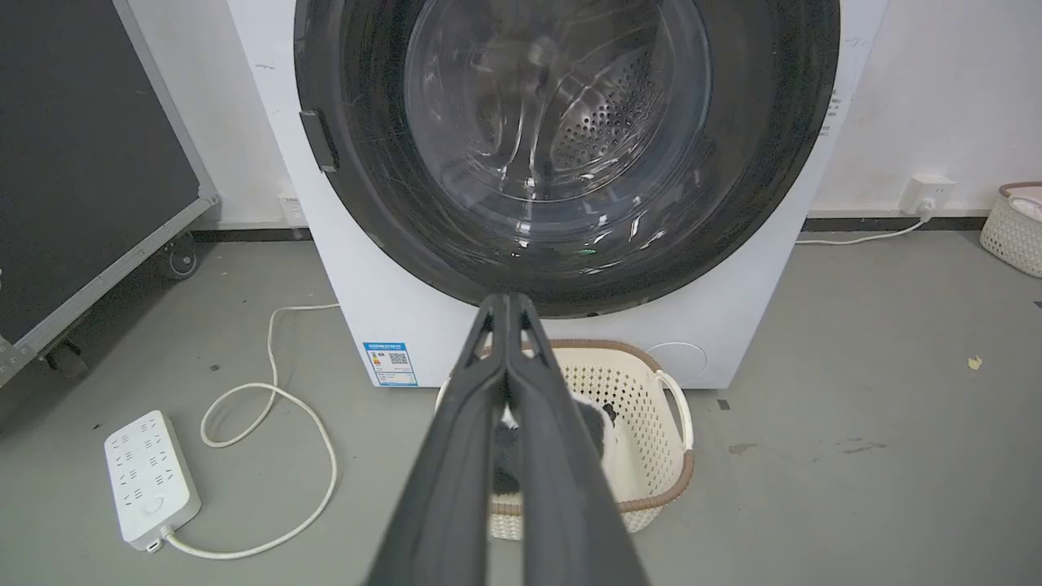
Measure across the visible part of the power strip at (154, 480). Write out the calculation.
Physical size ~ 10.8 cm
Edge pixels: (114, 496), (186, 468)
Size in pixels = sqrt((186 - 114)**2 + (496 - 468)**2) = 77 px
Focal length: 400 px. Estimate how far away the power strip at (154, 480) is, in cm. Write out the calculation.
Distance = focal length * physical size / size in pixels = 400 * 10.8 / 77 = 56.1 cm
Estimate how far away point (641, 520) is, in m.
0.464
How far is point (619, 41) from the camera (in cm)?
38.8
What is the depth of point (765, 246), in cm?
47.9
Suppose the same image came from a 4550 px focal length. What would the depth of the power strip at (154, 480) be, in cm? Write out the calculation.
Distance = focal length * physical size / size in pixels = 4550 * 10.8 / 77 = 638.2 cm
